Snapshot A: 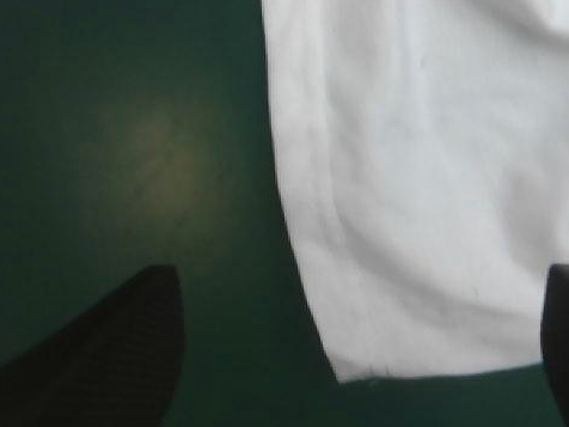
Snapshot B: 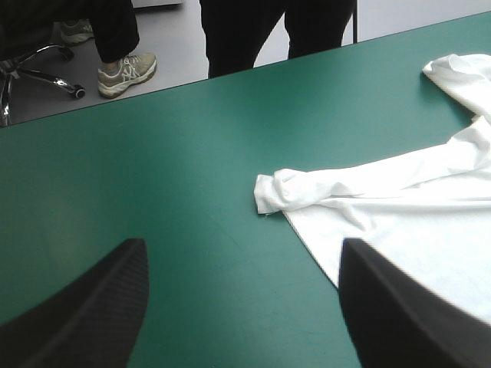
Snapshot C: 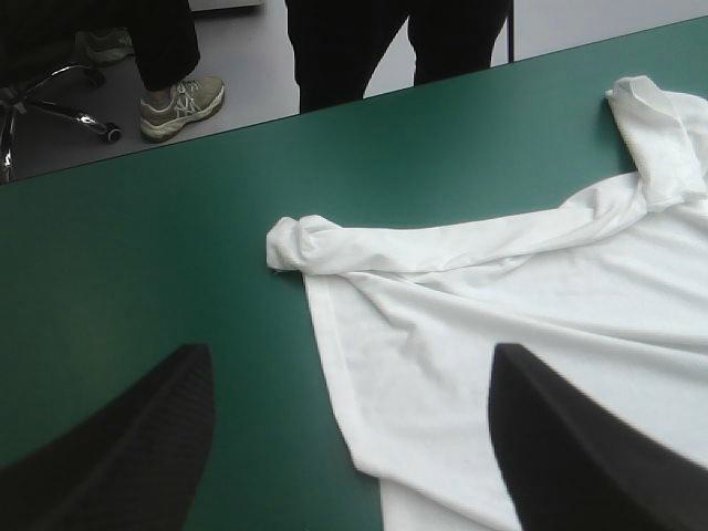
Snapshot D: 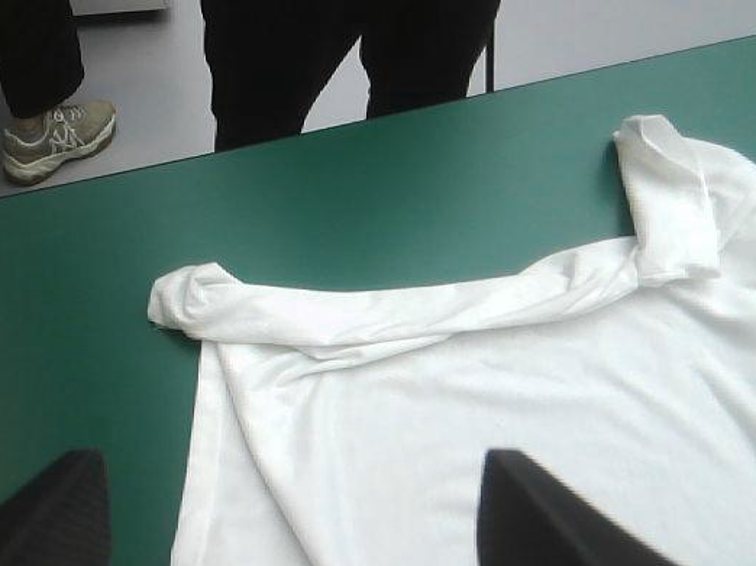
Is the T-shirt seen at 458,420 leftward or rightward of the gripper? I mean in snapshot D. right
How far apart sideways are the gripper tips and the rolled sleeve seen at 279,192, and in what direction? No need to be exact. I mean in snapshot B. right: 5 cm
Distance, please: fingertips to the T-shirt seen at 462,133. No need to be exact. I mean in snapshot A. 11 cm
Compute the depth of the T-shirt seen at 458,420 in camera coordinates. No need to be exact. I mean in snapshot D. 50 cm
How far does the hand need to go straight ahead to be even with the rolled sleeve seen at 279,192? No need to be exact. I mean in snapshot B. 37 cm
